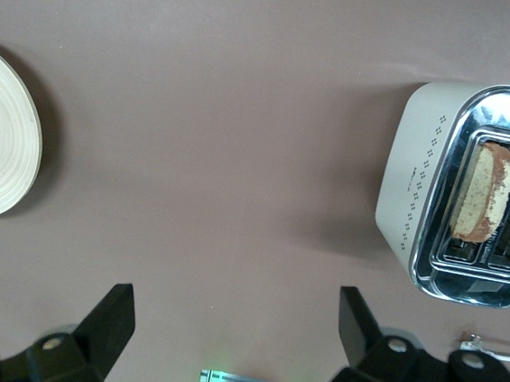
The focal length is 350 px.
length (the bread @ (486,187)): 10 centimetres
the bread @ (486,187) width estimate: 5 centimetres
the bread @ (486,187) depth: 34 centimetres
